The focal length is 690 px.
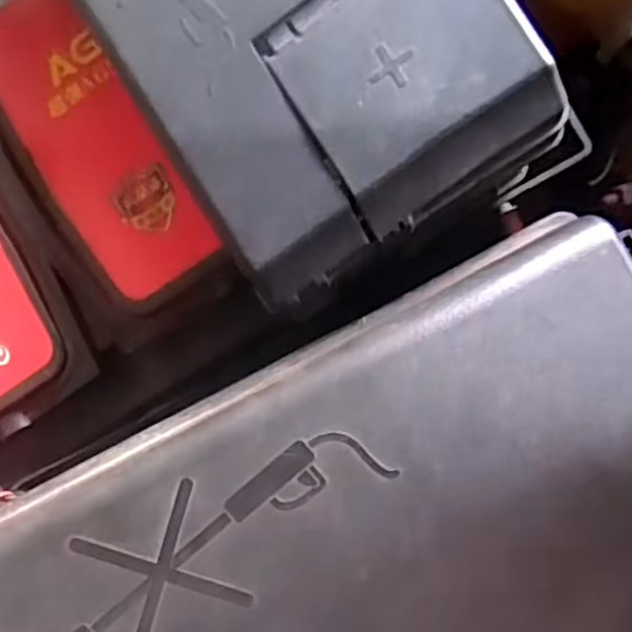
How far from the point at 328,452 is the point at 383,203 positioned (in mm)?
78

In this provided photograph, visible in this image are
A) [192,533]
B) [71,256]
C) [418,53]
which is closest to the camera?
[192,533]

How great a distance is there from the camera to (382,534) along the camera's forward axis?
0.650 feet

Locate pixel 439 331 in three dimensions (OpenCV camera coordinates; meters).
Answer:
(0.035, 0.006, 0.211)

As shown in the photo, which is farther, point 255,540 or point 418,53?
point 418,53

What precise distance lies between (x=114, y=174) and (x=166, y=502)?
12.6 cm

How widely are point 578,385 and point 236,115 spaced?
0.130 metres

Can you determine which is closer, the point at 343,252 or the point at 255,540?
the point at 255,540

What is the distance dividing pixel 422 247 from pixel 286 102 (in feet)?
0.241

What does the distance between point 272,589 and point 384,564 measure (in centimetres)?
3.4

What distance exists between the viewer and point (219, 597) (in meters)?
0.192

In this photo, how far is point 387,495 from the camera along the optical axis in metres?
0.199

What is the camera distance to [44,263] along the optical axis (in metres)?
0.259

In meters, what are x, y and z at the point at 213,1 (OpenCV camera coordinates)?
(-0.032, -0.091, 0.226)

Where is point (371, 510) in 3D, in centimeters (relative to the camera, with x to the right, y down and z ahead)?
(1.6, 5.7, 19.9)

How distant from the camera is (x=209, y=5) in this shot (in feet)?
0.743

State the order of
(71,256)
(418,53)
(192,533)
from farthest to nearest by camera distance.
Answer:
(71,256), (418,53), (192,533)

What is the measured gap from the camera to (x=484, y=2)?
218 mm

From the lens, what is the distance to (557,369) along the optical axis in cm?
21.2

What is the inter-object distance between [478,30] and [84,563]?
0.620ft

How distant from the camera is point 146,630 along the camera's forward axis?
7.40 inches

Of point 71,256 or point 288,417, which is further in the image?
point 71,256

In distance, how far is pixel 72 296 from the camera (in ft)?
0.848
